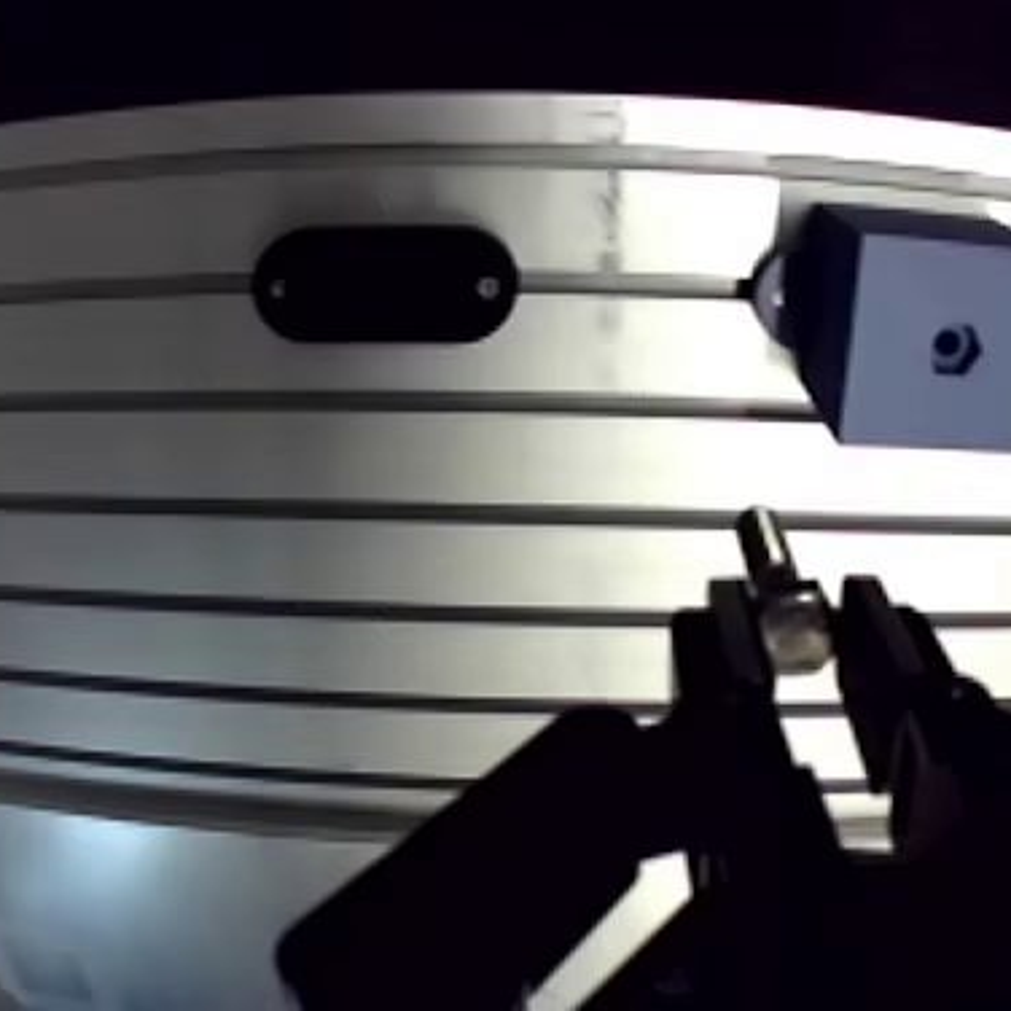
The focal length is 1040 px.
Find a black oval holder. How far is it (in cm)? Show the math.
Pixel: (385, 280)
Edges: (385, 224), (385, 342)
Span in the image = 342 - 224 = 118 px
True span ≈ 4.5 cm
Distance from the camera = focal length × true span / span in the image = 1040 × 4.5 / 118 = 39.7 cm
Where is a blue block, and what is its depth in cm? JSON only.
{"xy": [934, 337], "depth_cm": 33.3}
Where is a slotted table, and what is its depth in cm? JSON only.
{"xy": [232, 552], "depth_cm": 43.9}
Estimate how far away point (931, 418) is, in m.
0.345
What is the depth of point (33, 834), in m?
0.498
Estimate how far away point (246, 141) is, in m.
0.362
